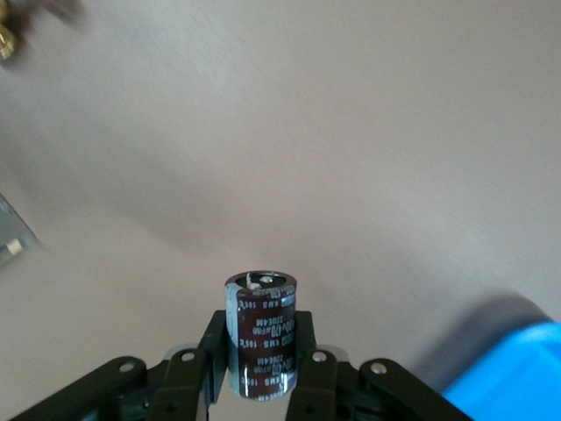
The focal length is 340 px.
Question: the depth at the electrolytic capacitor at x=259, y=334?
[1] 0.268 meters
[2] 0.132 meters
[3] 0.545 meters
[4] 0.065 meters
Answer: 2

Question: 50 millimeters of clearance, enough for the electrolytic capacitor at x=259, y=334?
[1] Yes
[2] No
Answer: 1

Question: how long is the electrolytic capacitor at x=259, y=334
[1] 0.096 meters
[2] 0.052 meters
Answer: 2

